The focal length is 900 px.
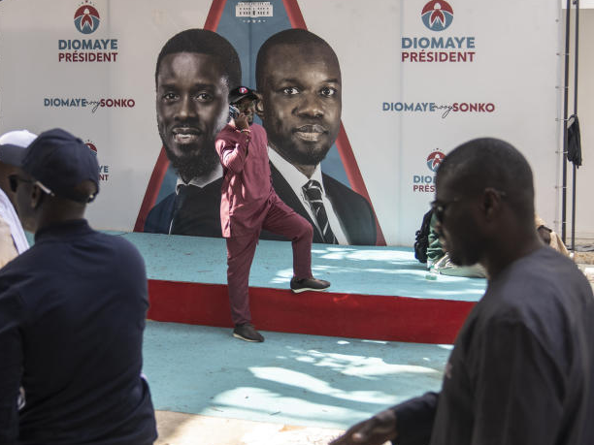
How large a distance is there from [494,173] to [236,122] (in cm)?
530

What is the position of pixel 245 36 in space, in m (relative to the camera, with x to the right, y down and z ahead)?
(-0.63, -2.28, 10.96)

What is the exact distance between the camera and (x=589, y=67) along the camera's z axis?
1291cm

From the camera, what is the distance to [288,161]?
10839 mm

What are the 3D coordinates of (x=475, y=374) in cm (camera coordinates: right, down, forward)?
(37, 31, 190)

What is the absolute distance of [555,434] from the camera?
1.86m

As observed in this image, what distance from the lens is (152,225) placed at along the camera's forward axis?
11295 mm

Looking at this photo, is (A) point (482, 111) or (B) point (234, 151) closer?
(B) point (234, 151)

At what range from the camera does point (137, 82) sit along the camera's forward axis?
1126 cm

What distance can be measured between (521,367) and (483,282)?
6695 millimetres

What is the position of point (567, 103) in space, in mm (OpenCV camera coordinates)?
(3049, -1352, 10361)

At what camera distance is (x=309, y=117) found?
10868mm

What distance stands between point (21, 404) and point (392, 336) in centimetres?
529

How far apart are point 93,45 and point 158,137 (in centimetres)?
148

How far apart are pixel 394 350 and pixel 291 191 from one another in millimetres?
3991

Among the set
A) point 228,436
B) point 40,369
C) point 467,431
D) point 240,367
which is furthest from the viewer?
point 240,367

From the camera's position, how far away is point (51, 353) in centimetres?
235

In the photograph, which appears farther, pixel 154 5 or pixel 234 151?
pixel 154 5

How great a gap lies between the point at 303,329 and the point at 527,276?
5.88m

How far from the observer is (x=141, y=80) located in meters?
11.3

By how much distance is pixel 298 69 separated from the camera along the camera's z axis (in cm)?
1086

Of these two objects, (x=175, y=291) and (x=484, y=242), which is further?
(x=175, y=291)

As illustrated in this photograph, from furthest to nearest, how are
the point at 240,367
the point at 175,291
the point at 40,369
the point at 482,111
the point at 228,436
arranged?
the point at 482,111 > the point at 175,291 > the point at 240,367 > the point at 228,436 > the point at 40,369
